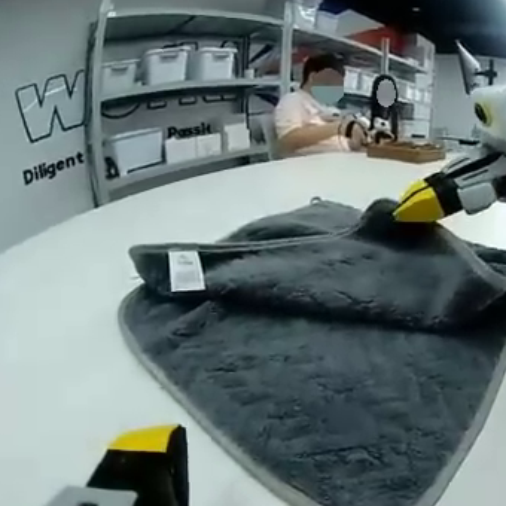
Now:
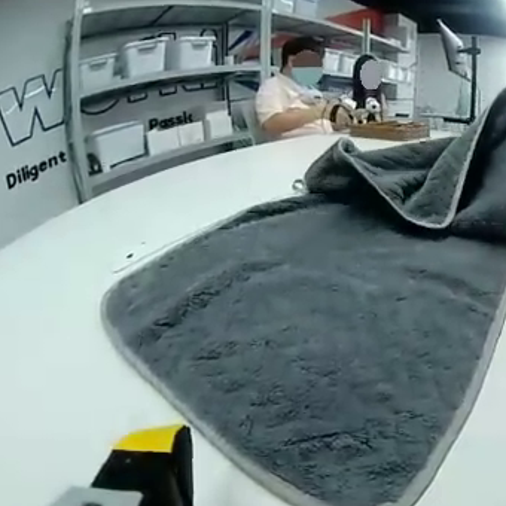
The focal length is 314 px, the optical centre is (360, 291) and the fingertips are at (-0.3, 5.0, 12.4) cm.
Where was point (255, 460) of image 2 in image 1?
[270, 470]
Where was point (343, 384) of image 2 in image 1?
[357, 401]
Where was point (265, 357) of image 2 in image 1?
[283, 372]
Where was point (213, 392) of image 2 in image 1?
[231, 403]
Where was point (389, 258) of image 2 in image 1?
[404, 280]
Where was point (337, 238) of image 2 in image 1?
[354, 259]
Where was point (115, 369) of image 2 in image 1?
[130, 374]
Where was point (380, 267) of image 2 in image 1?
[395, 288]
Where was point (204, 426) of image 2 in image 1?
[220, 435]
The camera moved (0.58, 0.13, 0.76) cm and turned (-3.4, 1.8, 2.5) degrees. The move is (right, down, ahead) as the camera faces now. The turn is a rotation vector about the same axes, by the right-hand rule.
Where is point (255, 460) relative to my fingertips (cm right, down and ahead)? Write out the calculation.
In image 1: (270, 470)
Lens distortion: too large to triangulate
Depth: about 13.1 cm
Right of the camera: about -5.1 cm
Down from the camera: about 8.2 cm
Offset = (right, down, depth) - fingertips = (-5.1, 8.2, 13.1) - (-0.3, 5.0, 12.4) = (-4.8, 3.2, 0.7) cm
Between the fingers? no
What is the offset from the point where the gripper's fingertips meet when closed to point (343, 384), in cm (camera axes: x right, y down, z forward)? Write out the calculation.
In image 1: (357, 401)
Lens distortion: small
With the camera's turn undone = (357, 401) rotated by (3.4, -1.8, -2.5) degrees = (352, 381)
Shift in x = 352 - 343 = 9 px, too small to triangulate
Depth: about 17.4 cm
Right of the camera: about -1.0 cm
Down from the camera: about 5.3 cm
Offset = (right, down, depth) - fingertips = (-1.0, 5.3, 17.4) - (-0.3, 5.0, 12.4) = (-0.7, 0.3, 5.0) cm
Between the fingers? no
